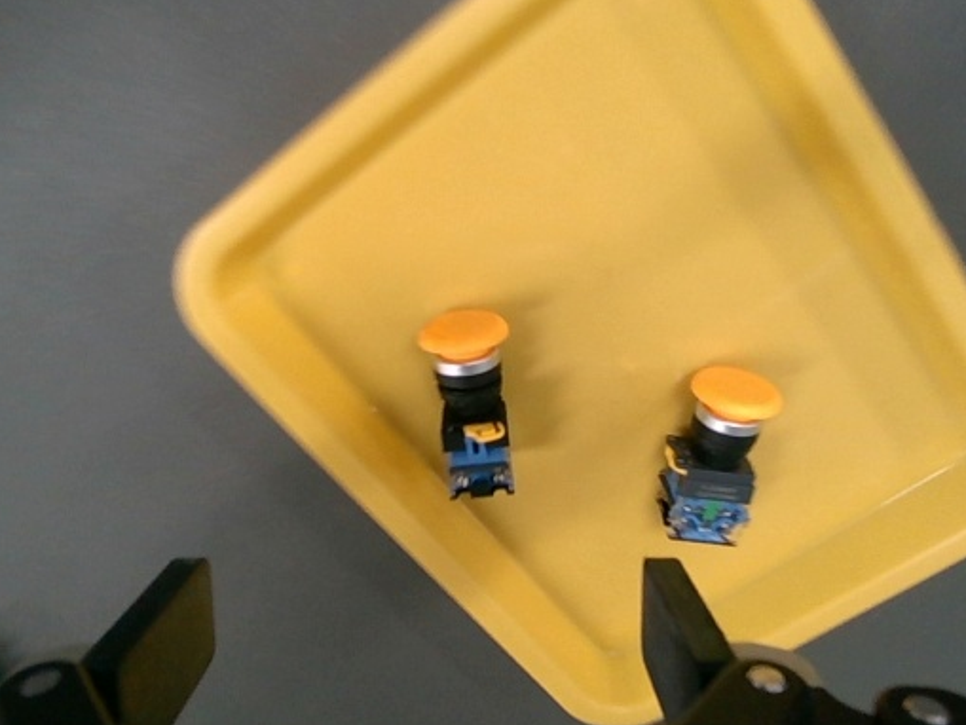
Question: Judging by the image, how wide do you think the yellow button located at <735, 393> is? (Unit: cm) Digits only.
Answer: 3.6

Question: How far is the yellow button located at <735, 393> from where the picture was taken? (Unit: cm) Digits only.
Answer: 31.6

